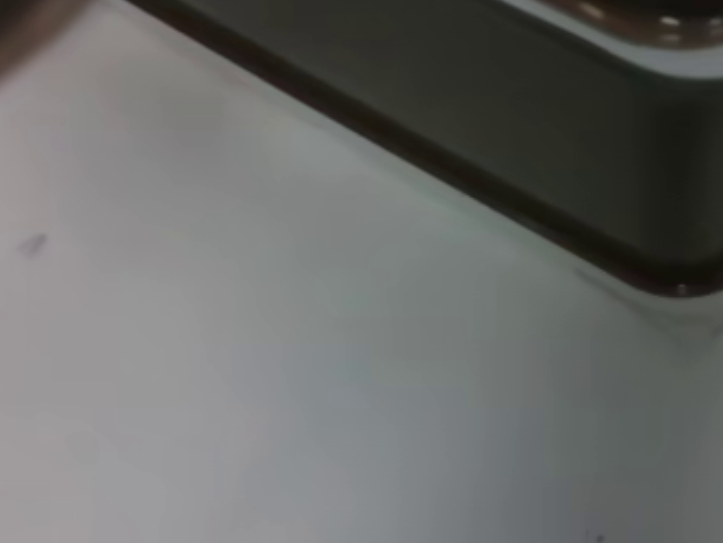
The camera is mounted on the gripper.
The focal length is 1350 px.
Question: Compute the norm of the vector from the surface at [296, 163] to the surface at [16, 357].
Answer: 64 mm

Question: How far does the camera sit from the surface at [602, 435]?
Answer: 242 mm

Question: What's the z-distance of the surface at [548, 444] from the camera?
Answer: 243 mm

Question: Let me know the depth of the surface at [296, 163].
Answer: 262 mm

Question: Tell me the distance from the viewpoint to the surface at [16, 357].
Answer: 261 mm

Question: what depth is the surface at [426, 263] at
Answer: 253 mm

Question: Measure the surface at [548, 444] to the surface at [565, 329], straight line.
Answer: 21 mm

